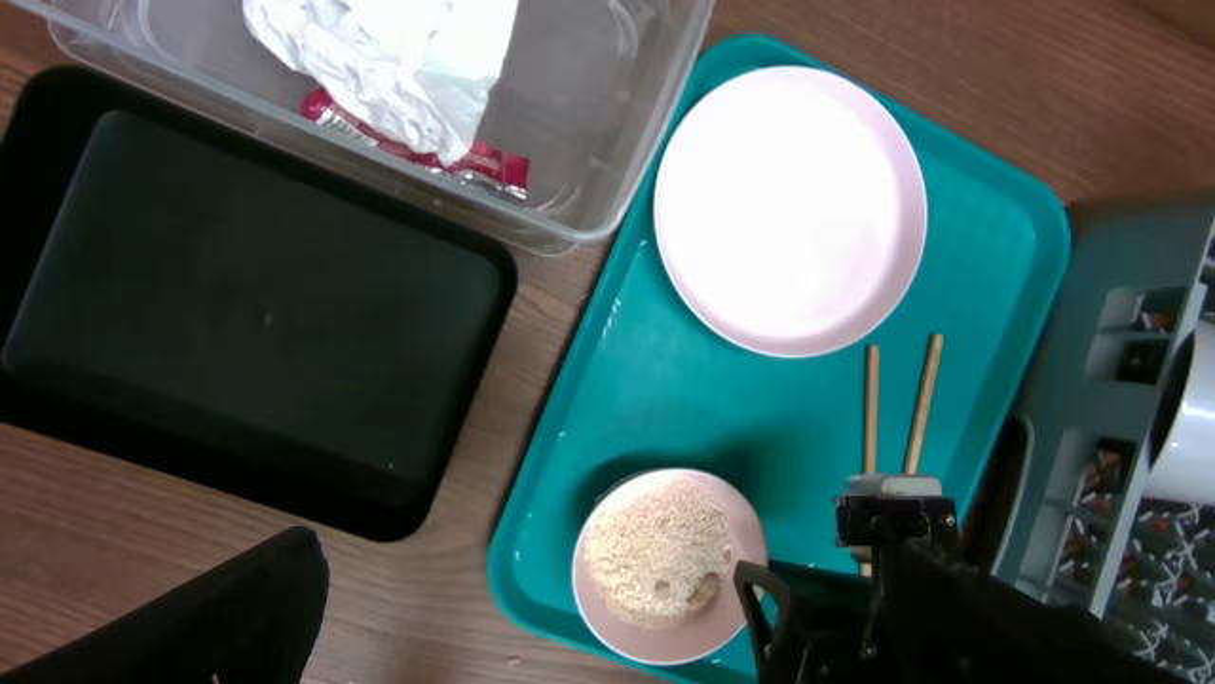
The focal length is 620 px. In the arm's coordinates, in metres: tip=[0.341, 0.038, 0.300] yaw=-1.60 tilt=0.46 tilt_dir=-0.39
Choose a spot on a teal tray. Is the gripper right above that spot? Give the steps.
Teal tray: pixel (669, 399)
Spot straight below the gripper: (524, 382)
Offset right in the image ≈ 0.095 m
Offset up in the image ≈ -0.012 m
Image right, in the arm's axes = (cos(yaw), sin(yaw)) = (cos(-1.60), sin(-1.60)) = (-0.029, -1.000)
Image up, in the arm's axes = (-sin(yaw), cos(yaw)) = (1.000, -0.029)
Move = offset right × image right + offset up × image up = 0.095 × (-0.029, -1.000) + (-0.012) × (1.000, -0.029) = (-0.015, -0.095) m
New position = tip + move = (0.341, 0.038) + (-0.015, -0.095) = (0.326, -0.057) m
Length of the move = √((-0.015)² + (-0.095)²) = 0.096 m
Lined up (within 0.02 m)? 0.096 ≥ 0.02, so no
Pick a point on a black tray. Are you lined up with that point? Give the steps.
Black tray: pixel (255, 314)
Spot straight below the gripper: (524, 382)
Offset right in the image ≈ -0.160 m
Offset up in the image ≈ 0.041 m
Image right, in the arm's axes = (cos(yaw), sin(yaw)) = (cos(-1.60), sin(-1.60)) = (-0.029, -1.000)
Image up, in the arm's axes = (-sin(yaw), cos(yaw)) = (1.000, -0.029)
Move = offset right × image right + offset up × image up = -0.160 × (-0.029, -1.000) + 0.041 × (1.000, -0.029) = (0.046, 0.159) m
New position = tip + move = (0.341, 0.038) + (0.046, 0.159) = (0.387, 0.197) m
Length of the move = √(0.046² + 0.159²) = 0.166 m
Lined up (within 0.02 m)? 0.166 ≥ 0.02, so no
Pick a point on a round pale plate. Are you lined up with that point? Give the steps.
Round pale plate: pixel (790, 200)
Spot straight below the gripper: (524, 382)
Offset right in the image ≈ 0.177 m
Offset up in the image ≈ 0.122 m
Image right, in the arm's axes = (cos(yaw), sin(yaw)) = (cos(-1.60), sin(-1.60)) = (-0.029, -1.000)
Image up, in the arm's axes = (-sin(yaw), cos(yaw)) = (1.000, -0.029)
Move = offset right × image right + offset up × image up = 0.177 × (-0.029, -1.000) + 0.122 × (1.000, -0.029) = (0.117, -0.181) m
New position = tip + move = (0.341, 0.038) + (0.117, -0.181) = (0.458, -0.143) m
Length of the move = √(0.117² + (-0.181)²) = 0.216 m
Lined up (within 0.02 m)? 0.216 ≥ 0.02, so no
